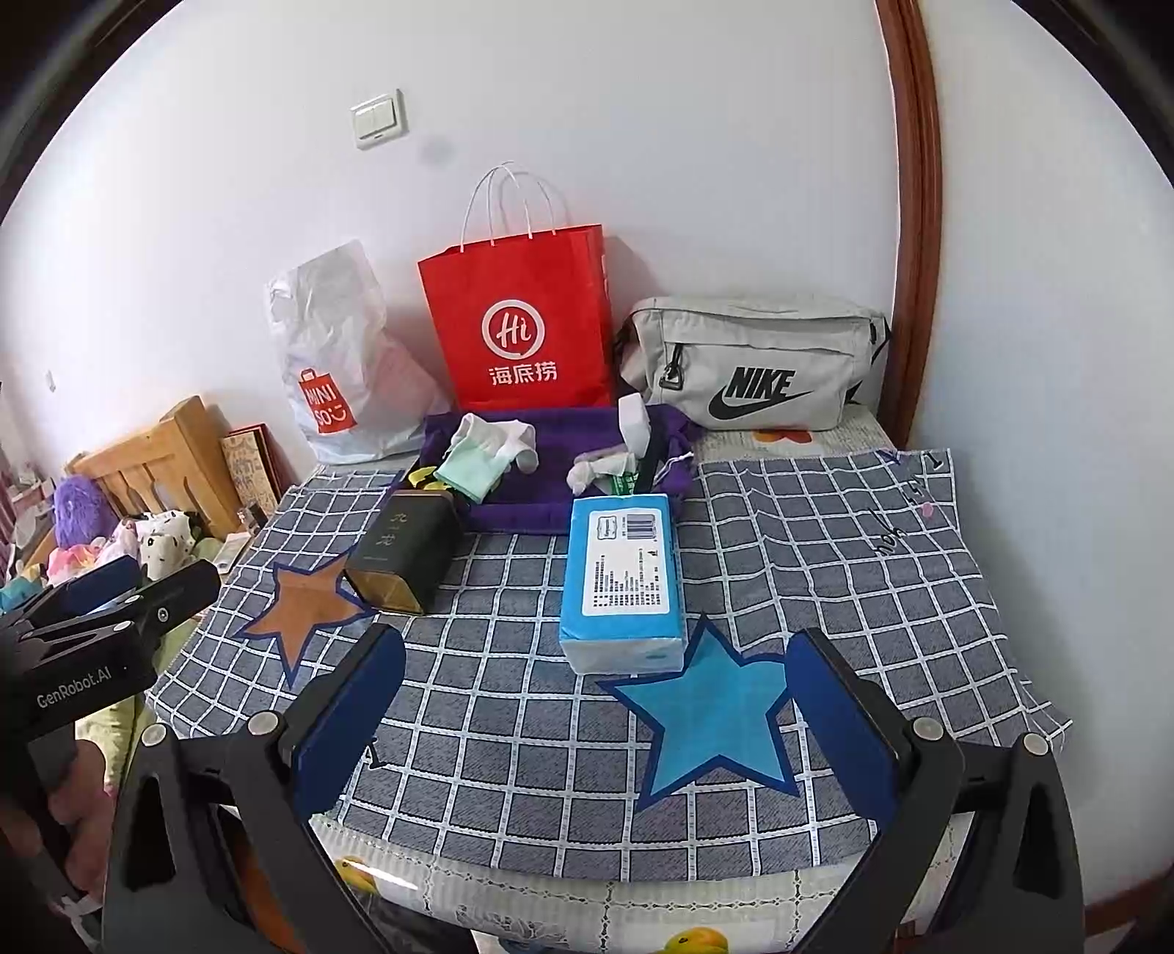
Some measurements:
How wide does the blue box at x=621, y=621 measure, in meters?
Around 0.088 meters, I'd say.
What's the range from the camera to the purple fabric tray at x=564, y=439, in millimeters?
It's about 605 millimeters away.
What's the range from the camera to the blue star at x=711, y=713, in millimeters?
Around 300 millimeters.
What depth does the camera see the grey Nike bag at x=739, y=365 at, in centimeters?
Roughly 53.6 centimeters from the viewpoint.
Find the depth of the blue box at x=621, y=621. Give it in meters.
About 0.315 meters.
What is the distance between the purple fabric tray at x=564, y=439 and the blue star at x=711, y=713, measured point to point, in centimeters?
roughly 40.8 centimeters
